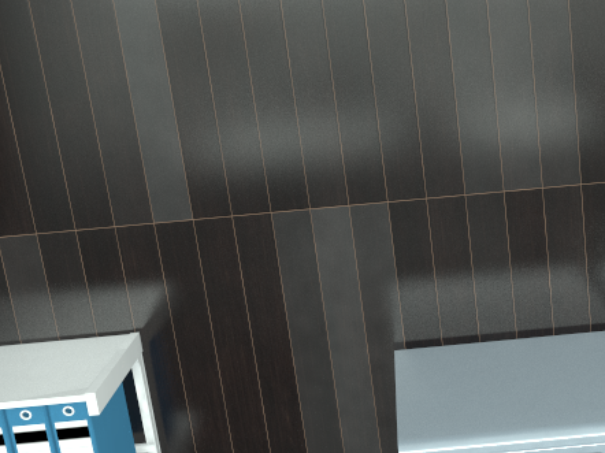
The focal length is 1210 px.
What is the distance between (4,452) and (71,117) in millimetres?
646

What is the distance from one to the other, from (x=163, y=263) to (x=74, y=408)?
392 millimetres

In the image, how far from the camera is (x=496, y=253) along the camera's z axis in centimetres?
241

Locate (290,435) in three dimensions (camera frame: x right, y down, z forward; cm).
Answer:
(-3, 44, 253)

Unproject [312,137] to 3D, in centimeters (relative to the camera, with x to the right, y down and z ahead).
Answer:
(2, -17, 239)

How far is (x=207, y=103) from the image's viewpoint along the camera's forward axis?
2.39 metres

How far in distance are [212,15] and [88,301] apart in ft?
2.03

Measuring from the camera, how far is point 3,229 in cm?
246

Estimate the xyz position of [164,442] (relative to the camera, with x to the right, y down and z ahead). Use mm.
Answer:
(-286, 452, 2554)

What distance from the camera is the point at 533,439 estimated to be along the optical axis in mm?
1891

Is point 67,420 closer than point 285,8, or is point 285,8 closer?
point 67,420

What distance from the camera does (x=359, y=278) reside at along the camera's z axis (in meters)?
2.44

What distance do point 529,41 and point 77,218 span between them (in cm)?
94

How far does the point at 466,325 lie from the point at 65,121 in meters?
0.88

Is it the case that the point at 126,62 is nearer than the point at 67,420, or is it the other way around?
the point at 67,420

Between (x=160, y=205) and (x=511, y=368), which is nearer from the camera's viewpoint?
(x=511, y=368)

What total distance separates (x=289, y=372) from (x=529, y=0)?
88 cm

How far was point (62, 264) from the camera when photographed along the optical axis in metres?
2.47

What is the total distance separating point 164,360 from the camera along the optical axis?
2.51 meters

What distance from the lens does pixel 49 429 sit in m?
2.20

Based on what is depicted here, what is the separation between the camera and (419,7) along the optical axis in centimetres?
233
